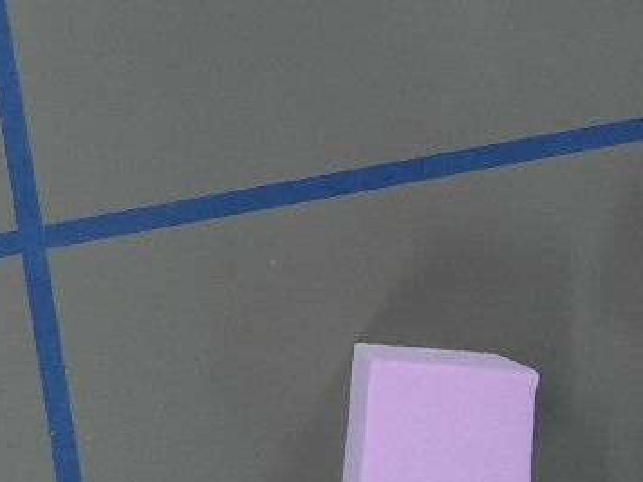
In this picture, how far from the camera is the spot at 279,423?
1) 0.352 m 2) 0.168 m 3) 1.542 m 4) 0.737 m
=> 1) 0.352 m
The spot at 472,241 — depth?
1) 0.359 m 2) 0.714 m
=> 1) 0.359 m
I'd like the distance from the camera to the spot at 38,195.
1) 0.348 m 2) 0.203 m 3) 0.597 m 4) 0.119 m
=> 1) 0.348 m
